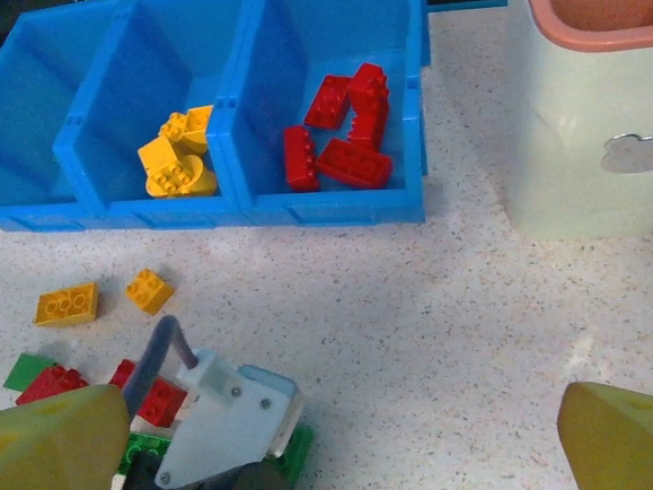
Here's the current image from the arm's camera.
If the photo were cut along a vertical line running between the small yellow brick at (149, 291) and the small green brick at (29, 365), which piece would hold the small yellow brick at (149, 291), the left or right one?
a. right
b. left
=> a
Would the small green brick at (29, 365) have to move rightward in the picture to reach its centre?
a. no
b. yes
=> b
Suppose the image is mirrored top-to-bottom; is the small yellow brick at (149, 291) then positioned higher in it than the small green brick at (29, 365)?
a. yes
b. no
=> b
